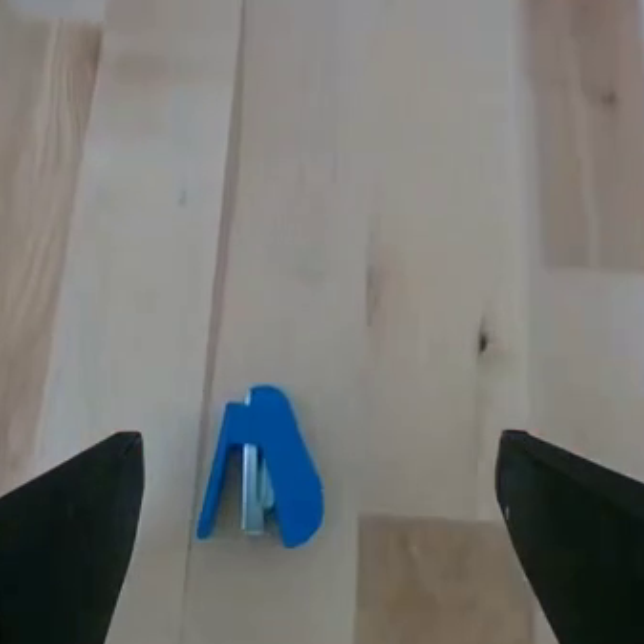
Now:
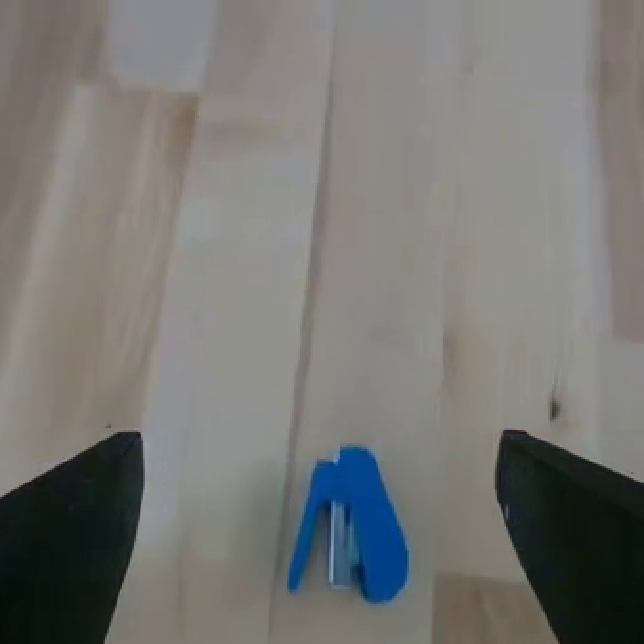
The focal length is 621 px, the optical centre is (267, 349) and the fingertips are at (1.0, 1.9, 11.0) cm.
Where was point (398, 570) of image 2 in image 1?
[313, 513]
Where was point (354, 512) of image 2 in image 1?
[267, 455]
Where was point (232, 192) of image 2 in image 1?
[140, 129]
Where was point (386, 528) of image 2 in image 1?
[301, 470]
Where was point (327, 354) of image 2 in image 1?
[242, 294]
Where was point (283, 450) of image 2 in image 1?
[198, 391]
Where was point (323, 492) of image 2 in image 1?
[234, 435]
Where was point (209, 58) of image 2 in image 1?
out of view
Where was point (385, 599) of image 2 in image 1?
[299, 543]
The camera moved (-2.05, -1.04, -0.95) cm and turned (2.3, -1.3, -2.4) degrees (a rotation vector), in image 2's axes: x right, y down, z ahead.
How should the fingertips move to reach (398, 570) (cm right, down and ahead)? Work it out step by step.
Match in image 1: (313, 513)
Lens distortion: small
Corrected for the turn = (313, 513) rotated by (-2.3, 1.3, 2.4) degrees = (320, 542)
Disparity in x = 320 − 398 = -78 px
Pixels from centre = 320 − 267 = 53 px
Depth = (focal length × move right − pixels from centre × move ahead) / disparity = (621 × (-2.05) − 53 × (-0.95)) / (-78) = (-1273.05 − (-50.35)) / (-78) = -1222.7 / (-78) = 15.7 cm
Right of the camera = (x − centre x) × depth / focal length = (398 − 267) × 15.7 / 621 = 3.3 cm
Down from the camera = (y − centre y) × depth / focal length = (570 − 349) × 15.7 / 621 = 5.6 cm
From the fingertips = (right, down, depth) − fingertips = (3.3, 5.6, 15.7) − (1.0, 1.9, 11.0) = (2.3, 3.7, 4.7) cm
Is that point where the fingertips would close? no
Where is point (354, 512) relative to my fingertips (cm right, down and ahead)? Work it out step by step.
Match in image 1: (267, 455)
Lens distortion: small
Corrected for the turn = (267, 455) rotated by (-2.3, 1.3, 2.4) degrees = (276, 481)
Disparity in x = 276 − 354 = -78 px
Pixels from centre = 276 − 267 = 9 px
Depth = (focal length × move right − pixels from centre × move ahead) / disparity = (621 × (-2.05) − 9 × (-0.95)) / (-78) = (-1273.05 − (-8.55)) / (-78) = -1264.5 / (-78) = 16.2 cm
Right of the camera = (x − centre x) × depth / focal length = (354 − 267) × 16.2 / 621 = 2.3 cm
Down from the camera = (y − centre y) × depth / focal length = (512 − 349) × 16.2 / 621 = 4.3 cm
From the fingertips = (right, down, depth) − fingertips = (2.3, 4.3, 16.2) − (1.0, 1.9, 11.0) = (1.3, 2.4, 5.2) cm
Is that point where the fingertips would close? no
